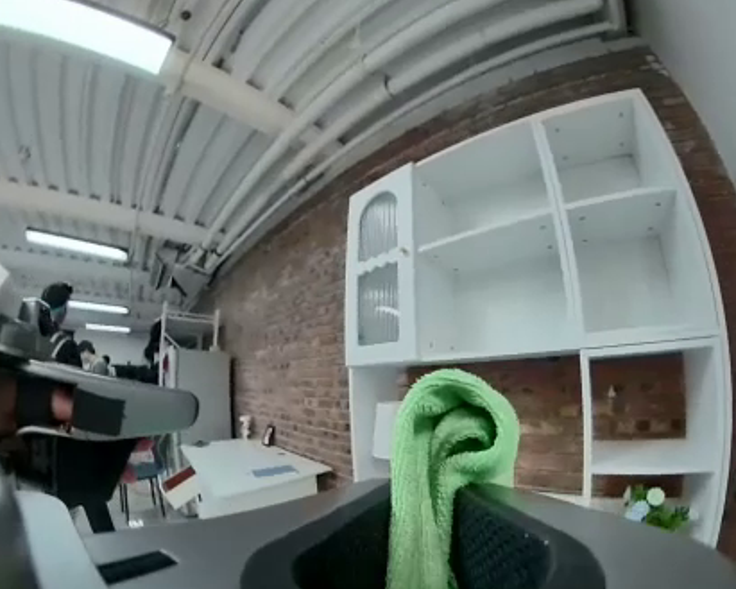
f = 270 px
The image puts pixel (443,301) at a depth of 0.9 meters.
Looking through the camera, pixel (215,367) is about 2.4 meters away.
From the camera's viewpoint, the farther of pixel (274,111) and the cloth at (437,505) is pixel (274,111).
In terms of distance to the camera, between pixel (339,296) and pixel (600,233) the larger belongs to pixel (339,296).
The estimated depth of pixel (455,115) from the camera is 1.2 meters.
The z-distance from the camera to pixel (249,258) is 2.7 meters.
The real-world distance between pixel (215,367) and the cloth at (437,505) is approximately 2.8 meters.
